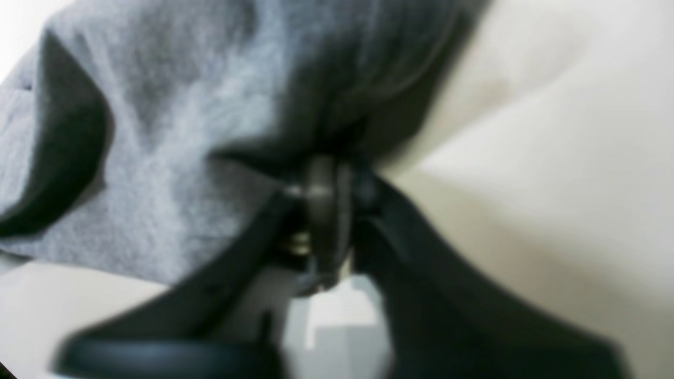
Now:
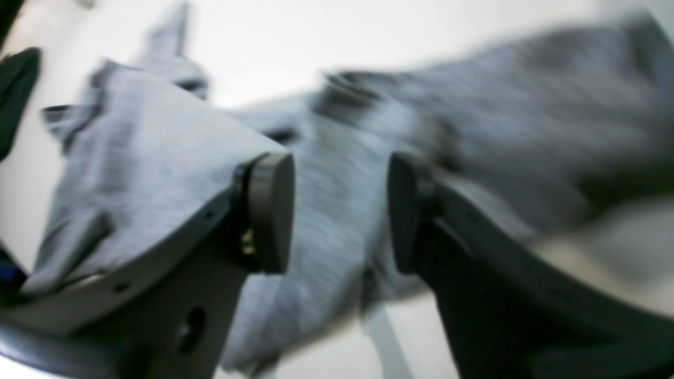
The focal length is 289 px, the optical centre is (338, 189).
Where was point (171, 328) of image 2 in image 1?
on the gripper
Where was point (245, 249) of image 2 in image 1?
on the gripper
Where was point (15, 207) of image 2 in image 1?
out of view
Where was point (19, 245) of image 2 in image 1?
out of view
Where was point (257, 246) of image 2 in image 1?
on the gripper
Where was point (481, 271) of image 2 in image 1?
on the gripper
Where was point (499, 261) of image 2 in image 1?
on the gripper
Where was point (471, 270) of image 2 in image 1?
on the gripper
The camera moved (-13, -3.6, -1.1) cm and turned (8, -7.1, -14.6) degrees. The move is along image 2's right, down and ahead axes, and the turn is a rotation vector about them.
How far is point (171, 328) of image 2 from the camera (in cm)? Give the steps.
Same point in image 1: it moves with the camera, so can't triangulate
Depth ≈ 6.1 cm
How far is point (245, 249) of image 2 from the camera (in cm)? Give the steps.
Same point in image 1: it moves with the camera, so can't triangulate
Depth ≈ 9.1 cm
